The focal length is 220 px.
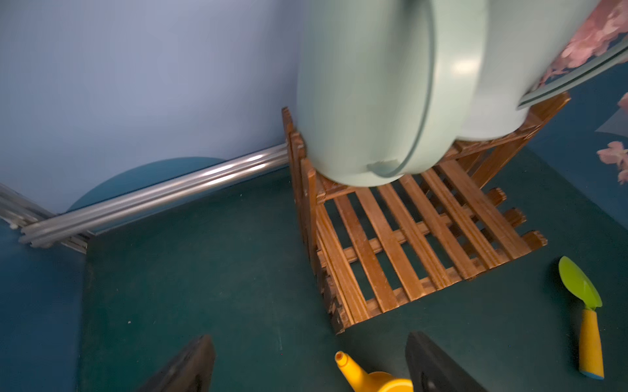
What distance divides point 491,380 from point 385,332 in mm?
181

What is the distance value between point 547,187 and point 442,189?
0.400m

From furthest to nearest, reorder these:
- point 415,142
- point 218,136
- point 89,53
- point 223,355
point 218,136
point 223,355
point 89,53
point 415,142

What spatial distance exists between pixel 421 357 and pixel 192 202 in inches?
21.90

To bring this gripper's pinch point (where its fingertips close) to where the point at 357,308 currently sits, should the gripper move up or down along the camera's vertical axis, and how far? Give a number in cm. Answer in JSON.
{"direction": "down", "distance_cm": 7.1}

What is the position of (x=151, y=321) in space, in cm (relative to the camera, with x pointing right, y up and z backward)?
(-29.7, -20.0, -40.8)

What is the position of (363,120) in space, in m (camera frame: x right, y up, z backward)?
(0.038, 0.057, -0.157)

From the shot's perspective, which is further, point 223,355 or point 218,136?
point 218,136

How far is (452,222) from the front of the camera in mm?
340

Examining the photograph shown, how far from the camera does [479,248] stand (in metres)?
0.314

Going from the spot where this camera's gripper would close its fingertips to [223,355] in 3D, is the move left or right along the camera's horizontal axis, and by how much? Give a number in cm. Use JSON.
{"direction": "left", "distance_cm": 15.2}

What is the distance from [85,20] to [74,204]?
346 millimetres

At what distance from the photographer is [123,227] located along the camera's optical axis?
49.9cm

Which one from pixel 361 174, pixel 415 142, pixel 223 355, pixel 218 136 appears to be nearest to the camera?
pixel 415 142

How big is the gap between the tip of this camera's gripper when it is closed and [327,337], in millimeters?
347

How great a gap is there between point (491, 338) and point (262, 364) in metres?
0.409

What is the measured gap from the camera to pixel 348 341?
393 mm

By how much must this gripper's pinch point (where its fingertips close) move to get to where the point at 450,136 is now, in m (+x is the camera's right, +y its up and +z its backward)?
(0.082, 0.089, -0.034)

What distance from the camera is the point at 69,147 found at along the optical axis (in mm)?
360

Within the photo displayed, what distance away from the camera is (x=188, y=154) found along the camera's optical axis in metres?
0.473

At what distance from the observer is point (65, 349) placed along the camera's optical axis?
37.8cm

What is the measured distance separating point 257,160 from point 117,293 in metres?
0.375

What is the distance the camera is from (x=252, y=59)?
0.377 metres

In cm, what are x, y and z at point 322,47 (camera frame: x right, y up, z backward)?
(0.8, 10.0, -14.8)

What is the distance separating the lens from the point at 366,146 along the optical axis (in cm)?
16.8

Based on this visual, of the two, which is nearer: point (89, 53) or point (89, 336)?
point (89, 53)
